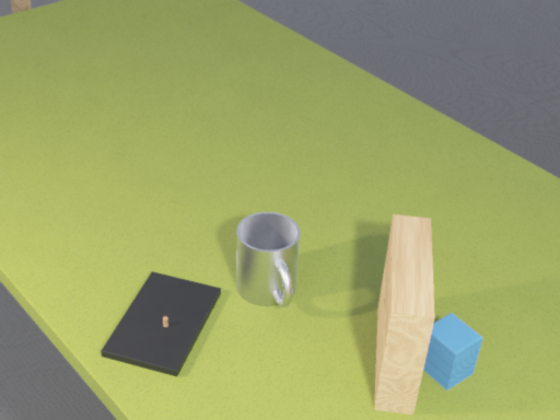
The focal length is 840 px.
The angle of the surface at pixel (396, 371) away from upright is 0°.
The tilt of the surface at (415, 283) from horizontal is 0°.
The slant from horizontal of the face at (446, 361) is 90°.
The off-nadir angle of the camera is 52°.
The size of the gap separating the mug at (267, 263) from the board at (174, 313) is 0.020 metres.
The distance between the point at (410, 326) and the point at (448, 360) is 0.105 metres.
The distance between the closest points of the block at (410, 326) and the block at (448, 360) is 0.004 metres.
